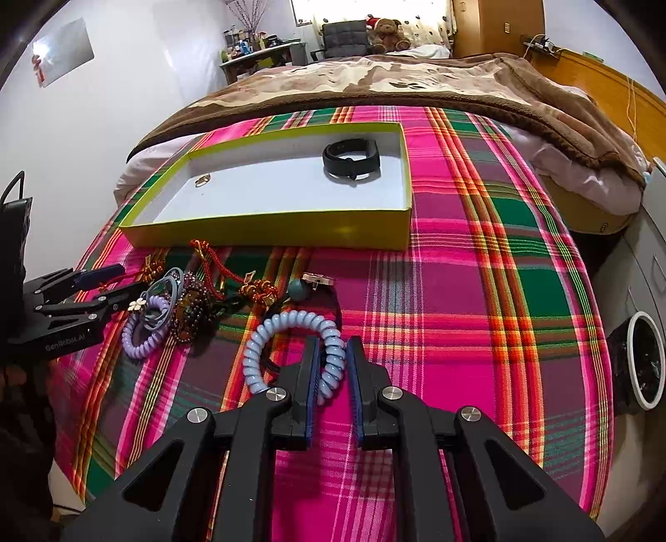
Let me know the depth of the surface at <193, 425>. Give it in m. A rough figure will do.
0.06 m

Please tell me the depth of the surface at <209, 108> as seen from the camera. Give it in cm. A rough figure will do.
66 cm

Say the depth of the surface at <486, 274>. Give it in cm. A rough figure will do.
14 cm

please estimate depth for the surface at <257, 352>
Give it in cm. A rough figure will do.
13 cm

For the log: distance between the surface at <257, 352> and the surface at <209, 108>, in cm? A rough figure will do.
90 cm

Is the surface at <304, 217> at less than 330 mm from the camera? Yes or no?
Yes

